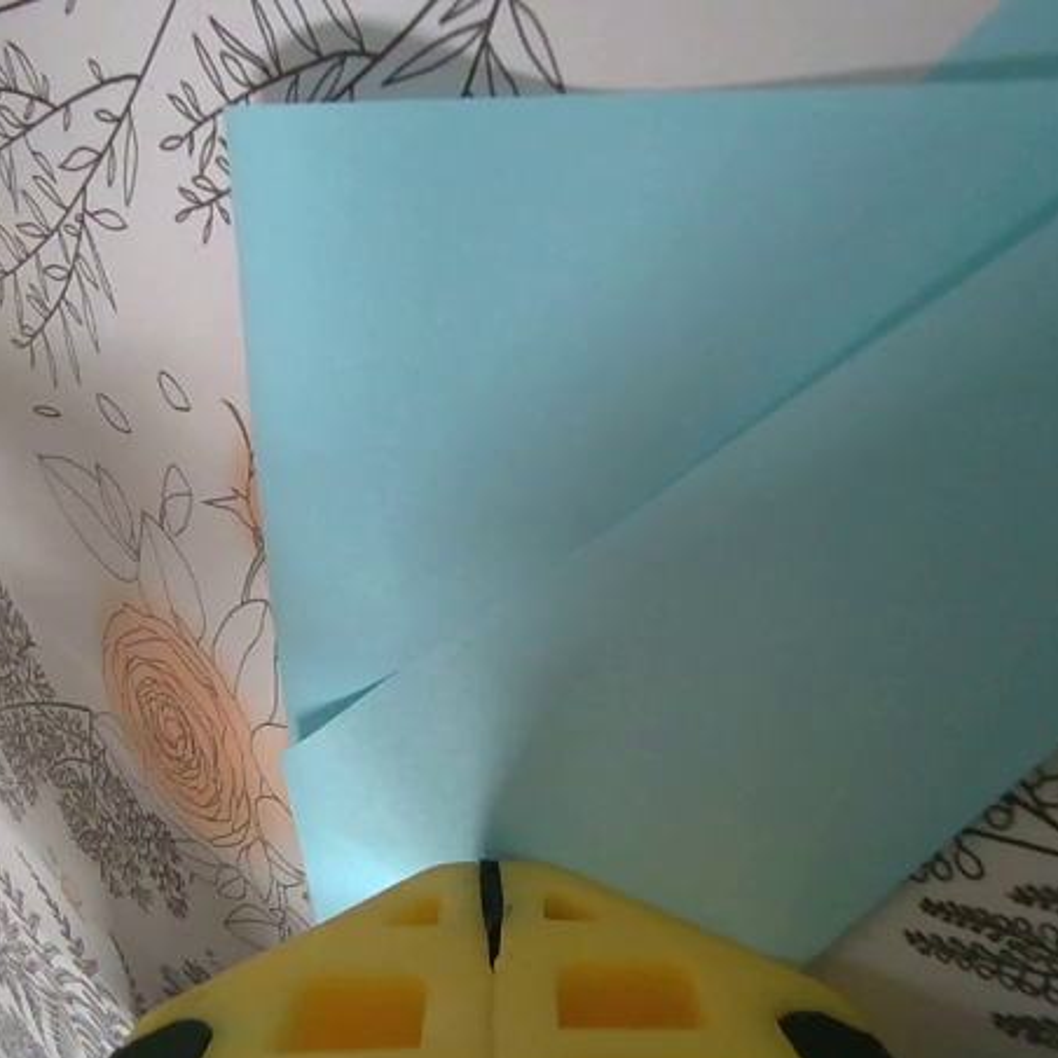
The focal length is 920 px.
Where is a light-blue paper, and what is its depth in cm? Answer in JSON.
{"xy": [743, 455], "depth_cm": 6.1}
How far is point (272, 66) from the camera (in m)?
0.077
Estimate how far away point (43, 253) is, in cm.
11.3
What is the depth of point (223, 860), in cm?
13.9
